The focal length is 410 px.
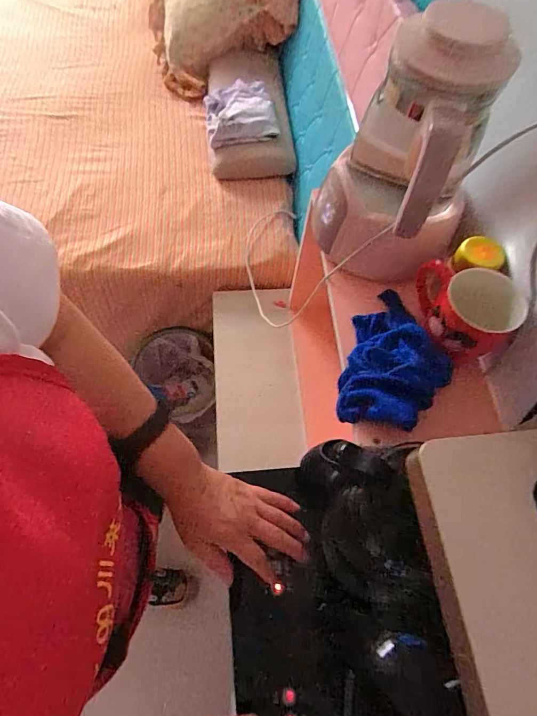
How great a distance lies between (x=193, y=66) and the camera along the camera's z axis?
118.1cm

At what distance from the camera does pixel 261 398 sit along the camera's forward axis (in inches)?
33.08

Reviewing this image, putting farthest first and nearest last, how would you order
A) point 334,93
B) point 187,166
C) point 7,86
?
1. point 7,86
2. point 187,166
3. point 334,93

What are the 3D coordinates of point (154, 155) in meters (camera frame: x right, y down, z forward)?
(-0.308, -0.537, 1.096)

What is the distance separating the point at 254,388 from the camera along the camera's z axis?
0.850 m

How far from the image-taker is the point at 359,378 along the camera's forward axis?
0.470 metres

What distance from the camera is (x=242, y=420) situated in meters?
0.827

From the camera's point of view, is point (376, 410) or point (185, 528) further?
point (376, 410)

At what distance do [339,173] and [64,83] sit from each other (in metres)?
1.197

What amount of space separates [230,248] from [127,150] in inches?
17.80

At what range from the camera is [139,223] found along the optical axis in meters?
0.980

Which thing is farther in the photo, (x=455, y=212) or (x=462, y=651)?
(x=455, y=212)

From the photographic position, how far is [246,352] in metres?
0.877

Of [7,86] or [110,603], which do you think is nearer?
[110,603]

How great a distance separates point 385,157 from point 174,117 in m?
0.851

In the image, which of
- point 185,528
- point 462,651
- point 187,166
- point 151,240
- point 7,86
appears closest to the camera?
point 462,651

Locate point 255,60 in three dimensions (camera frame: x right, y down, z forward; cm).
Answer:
(-4.0, -80.0, 112.9)

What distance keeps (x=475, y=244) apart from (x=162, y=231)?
71.3 cm

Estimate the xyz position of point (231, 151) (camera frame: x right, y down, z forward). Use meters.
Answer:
(-0.095, -0.504, 1.015)

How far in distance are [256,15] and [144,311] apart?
83.4 centimetres

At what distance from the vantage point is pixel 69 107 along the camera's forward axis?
3.785ft

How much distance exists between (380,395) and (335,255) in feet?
0.682

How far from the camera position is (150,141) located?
3.693 feet
